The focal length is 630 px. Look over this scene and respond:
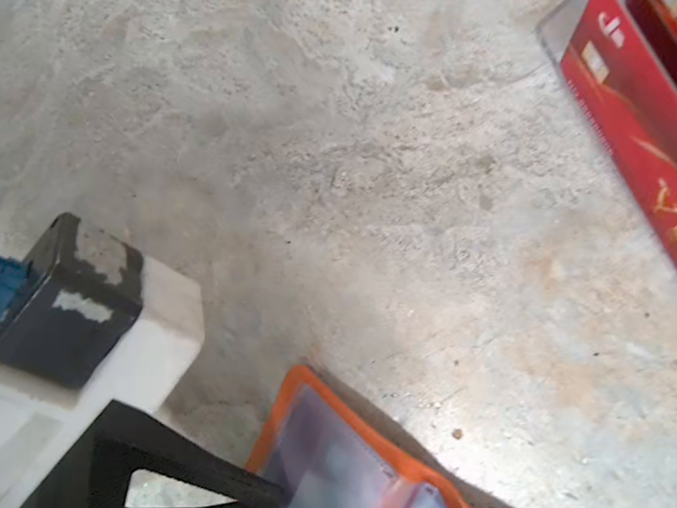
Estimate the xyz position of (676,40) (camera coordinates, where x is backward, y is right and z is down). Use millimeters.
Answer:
(-151, 88, -52)

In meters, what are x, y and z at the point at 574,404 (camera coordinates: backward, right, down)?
(-0.214, 0.083, 0.049)

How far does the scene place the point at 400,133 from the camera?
0.243 m

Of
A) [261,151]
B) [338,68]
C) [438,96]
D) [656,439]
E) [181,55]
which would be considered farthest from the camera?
[181,55]

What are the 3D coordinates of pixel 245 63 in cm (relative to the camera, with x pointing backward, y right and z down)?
(-28.1, -3.9, -7.9)

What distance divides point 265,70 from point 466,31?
93 mm

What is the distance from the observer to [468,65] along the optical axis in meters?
0.225

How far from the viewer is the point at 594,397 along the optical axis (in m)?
0.210

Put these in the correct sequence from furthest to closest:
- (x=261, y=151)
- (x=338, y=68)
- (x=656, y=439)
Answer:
1. (x=261, y=151)
2. (x=338, y=68)
3. (x=656, y=439)

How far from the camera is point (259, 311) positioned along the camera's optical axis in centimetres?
28.6

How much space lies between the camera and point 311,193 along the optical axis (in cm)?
26.7

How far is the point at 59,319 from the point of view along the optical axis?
0.170 meters

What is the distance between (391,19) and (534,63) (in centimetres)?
6.1

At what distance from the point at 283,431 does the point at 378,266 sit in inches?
3.10

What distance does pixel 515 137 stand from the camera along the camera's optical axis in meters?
0.218

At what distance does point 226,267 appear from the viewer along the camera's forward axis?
0.295m

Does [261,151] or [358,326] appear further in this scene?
[261,151]

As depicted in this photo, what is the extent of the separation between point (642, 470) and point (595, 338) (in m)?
0.042

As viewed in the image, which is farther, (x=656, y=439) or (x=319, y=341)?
(x=319, y=341)

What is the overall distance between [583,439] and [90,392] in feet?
0.506

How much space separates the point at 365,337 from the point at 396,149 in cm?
7.1

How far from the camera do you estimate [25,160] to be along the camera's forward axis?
36.6 cm

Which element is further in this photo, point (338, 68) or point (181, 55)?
point (181, 55)
